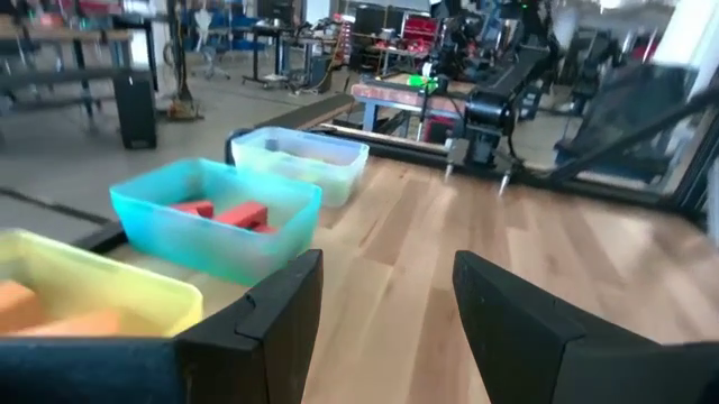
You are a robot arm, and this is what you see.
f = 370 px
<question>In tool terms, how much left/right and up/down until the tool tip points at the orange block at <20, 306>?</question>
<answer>Adjust 25.6 centimetres to the left and 10.2 centimetres down.</answer>
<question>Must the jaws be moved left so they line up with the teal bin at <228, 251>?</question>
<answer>Yes.</answer>
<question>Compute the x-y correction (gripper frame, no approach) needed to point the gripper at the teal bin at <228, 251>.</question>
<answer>In the gripper's frame, pointing the fingers straight at the teal bin at <228, 251> calls for a shift of 13.2 centimetres to the left and 9.7 centimetres down.</answer>
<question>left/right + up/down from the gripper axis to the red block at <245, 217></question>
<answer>To line the gripper up with the red block at <245, 217> in its own frame, it should move 14.1 centimetres to the left and 9.5 centimetres down.</answer>
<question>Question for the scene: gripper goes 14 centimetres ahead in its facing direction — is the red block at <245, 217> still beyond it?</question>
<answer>Yes.</answer>
